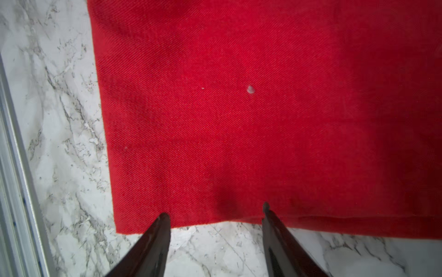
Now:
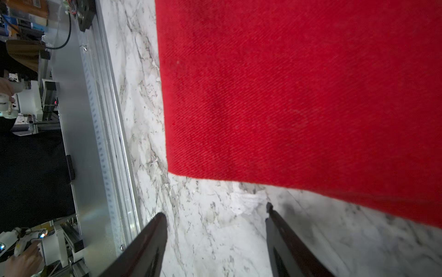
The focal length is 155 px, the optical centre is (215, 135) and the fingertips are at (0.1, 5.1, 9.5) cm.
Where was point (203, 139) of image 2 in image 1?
[150, 203]
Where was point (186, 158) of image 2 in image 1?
[136, 219]
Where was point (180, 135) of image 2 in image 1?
[130, 202]
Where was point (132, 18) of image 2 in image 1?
[56, 77]
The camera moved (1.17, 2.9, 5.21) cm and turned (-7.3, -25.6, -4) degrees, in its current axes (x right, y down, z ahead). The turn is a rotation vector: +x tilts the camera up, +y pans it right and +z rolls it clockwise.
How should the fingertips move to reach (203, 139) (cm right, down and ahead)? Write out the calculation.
In image 1: (150, 203)
Lens distortion: small, but non-square pixels can throw off triangulation
Estimated depth ~ 9.2 cm
Right of the camera = (x - centre x) * depth / focal length = (203 - 215) * 9.2 / 155 = -0.7 cm
Down from the camera = (y - centre y) * depth / focal length = (139 - 135) * 9.2 / 155 = 0.2 cm
From the fingertips = (right, down, depth) - fingertips = (-0.7, 0.2, 9.2) - (0.1, 5.1, 9.5) = (-0.8, -4.9, -0.3) cm
Between the fingers? no
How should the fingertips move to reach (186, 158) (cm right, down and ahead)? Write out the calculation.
In image 1: (136, 219)
Lens distortion: small, but non-square pixels can throw off triangulation
Estimated depth ~ 9.7 cm
Right of the camera = (x - centre x) * depth / focal length = (186 - 215) * 9.7 / 155 = -1.8 cm
Down from the camera = (y - centre y) * depth / focal length = (158 - 135) * 9.7 / 155 = 1.4 cm
From the fingertips = (right, down, depth) - fingertips = (-1.8, 1.4, 9.7) - (0.1, 5.1, 9.5) = (-1.9, -3.7, 0.2) cm
Between the fingers? no
